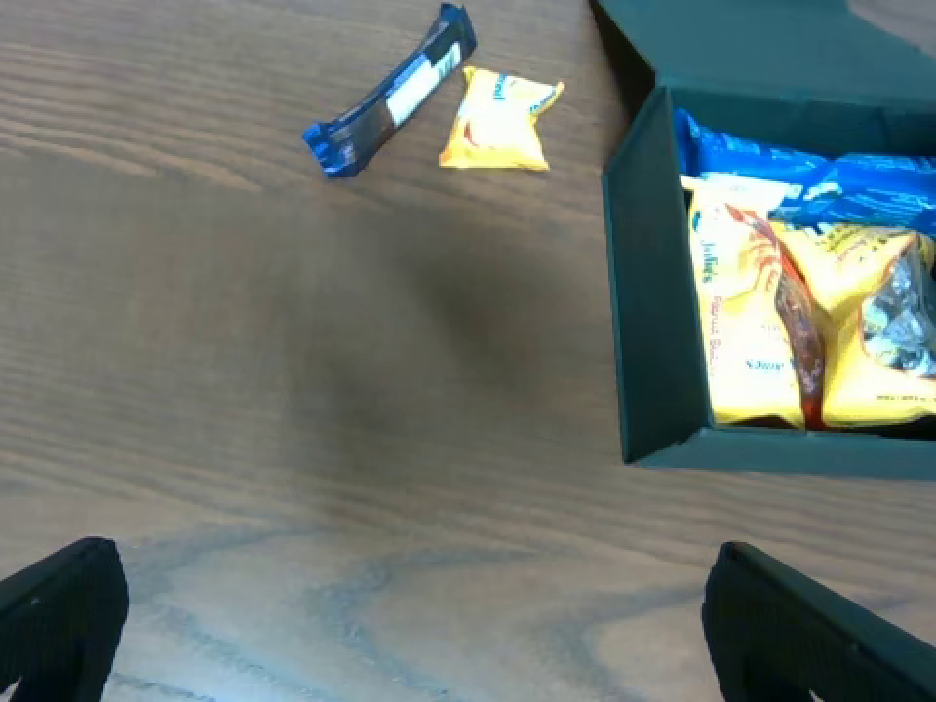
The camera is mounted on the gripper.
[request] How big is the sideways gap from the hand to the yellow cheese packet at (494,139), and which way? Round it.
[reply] 5 cm right or so.
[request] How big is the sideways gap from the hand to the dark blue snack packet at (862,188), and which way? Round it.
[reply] 24 cm right or so.
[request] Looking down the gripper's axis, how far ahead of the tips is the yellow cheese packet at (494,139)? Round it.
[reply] Approximately 31 cm.
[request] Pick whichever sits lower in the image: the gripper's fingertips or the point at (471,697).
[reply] In the image, the point at (471,697) appears lower than the gripper's fingertips.
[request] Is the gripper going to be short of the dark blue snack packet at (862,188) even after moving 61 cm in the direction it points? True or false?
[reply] False
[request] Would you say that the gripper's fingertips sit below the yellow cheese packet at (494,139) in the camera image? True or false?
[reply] True.
